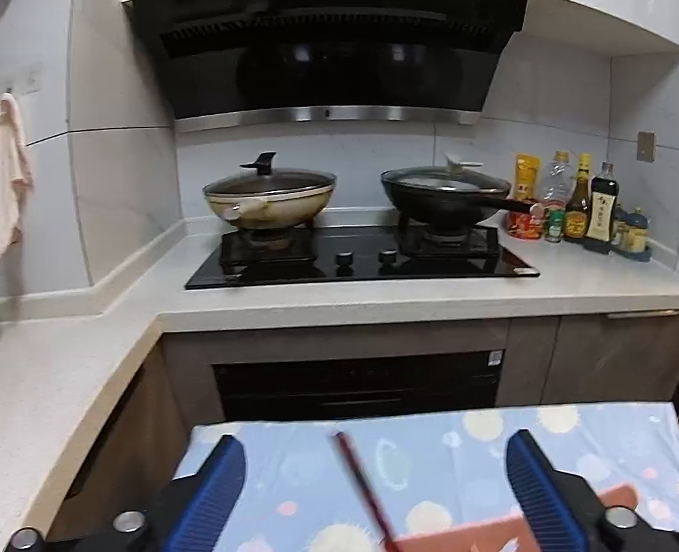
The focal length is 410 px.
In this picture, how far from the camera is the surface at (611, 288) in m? I'd say 0.764 m.
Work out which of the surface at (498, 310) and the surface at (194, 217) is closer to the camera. Looks like the surface at (498, 310).
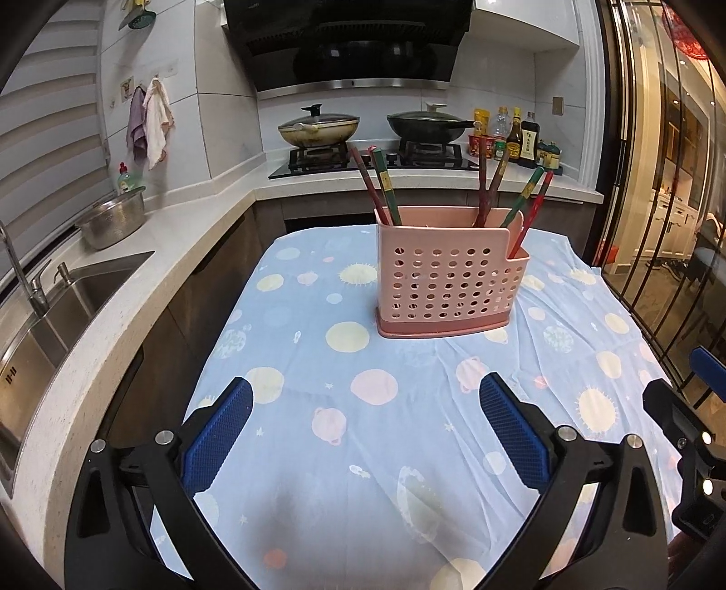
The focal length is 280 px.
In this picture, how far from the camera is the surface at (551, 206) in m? I'd say 0.819 m.
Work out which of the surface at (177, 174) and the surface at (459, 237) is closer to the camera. Looks like the surface at (459, 237).
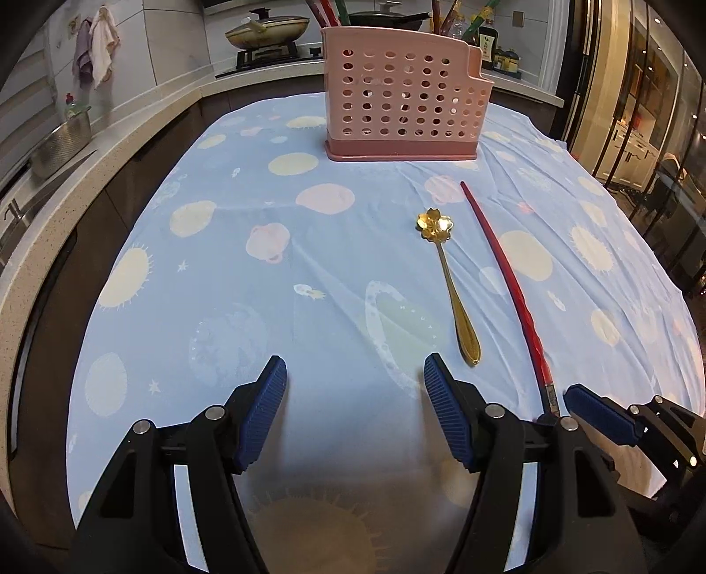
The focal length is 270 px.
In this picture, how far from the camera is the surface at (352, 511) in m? I'd say 0.090 m.
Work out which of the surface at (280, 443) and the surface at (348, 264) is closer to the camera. Looks like the surface at (280, 443).
